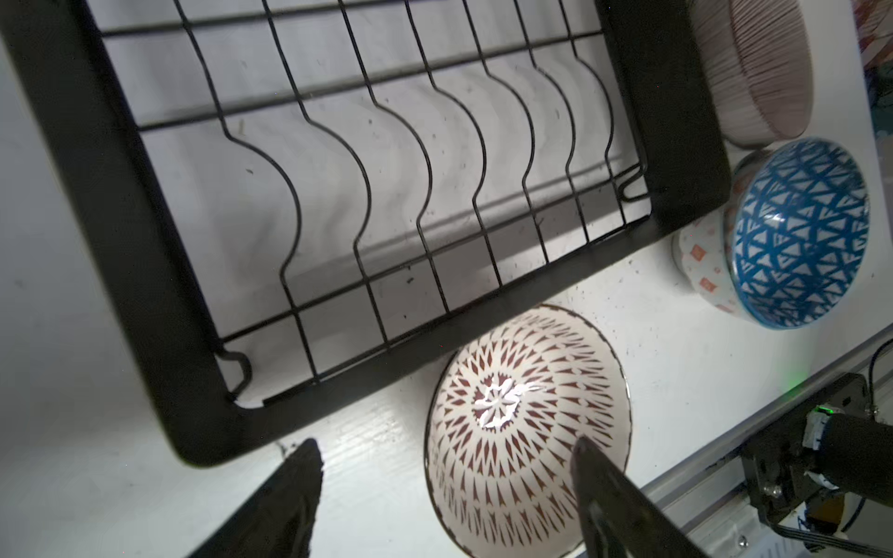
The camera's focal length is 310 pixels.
To bring the mauve striped bowl seen at (749, 33) to the middle of the view, should the viewport pan left or right? Answer in JSON.

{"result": "right"}

To approach the blue-and-white bowl seen at (798, 242), should a gripper at the image's centre head left or right in the picture? Answer in JSON.

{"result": "right"}

